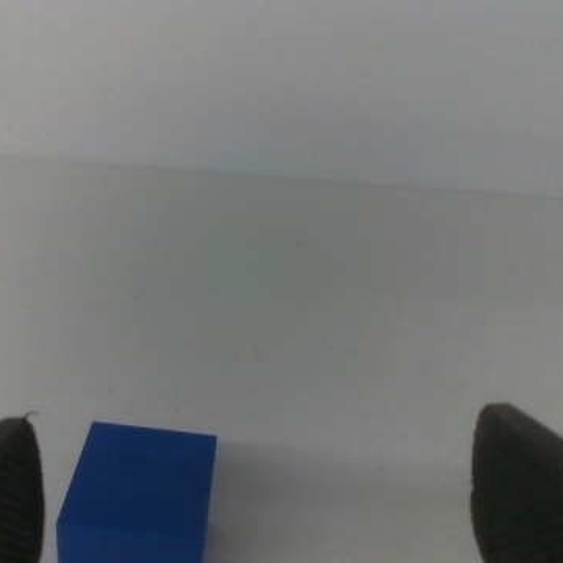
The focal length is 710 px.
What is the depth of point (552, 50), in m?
0.564
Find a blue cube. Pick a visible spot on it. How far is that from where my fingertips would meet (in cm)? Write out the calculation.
Where the fingertips would meet: pixel (262, 455), depth ≈ 11.9 cm
Blue cube: pixel (136, 493), depth ≈ 25.6 cm
Forward = object depth − fingertip depth = 25.6 − 11.9 = 13.7 cm
Right of the fingertips ≈ -4.1 cm
Down from the fingertips ≈ 4.7 cm
Straight-line distance = √(forward² + right² + down²) = √(13.7² + (-4.1)² + 4.7²) = 15.1 cm
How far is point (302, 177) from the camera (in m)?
0.626
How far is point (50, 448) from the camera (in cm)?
34.0
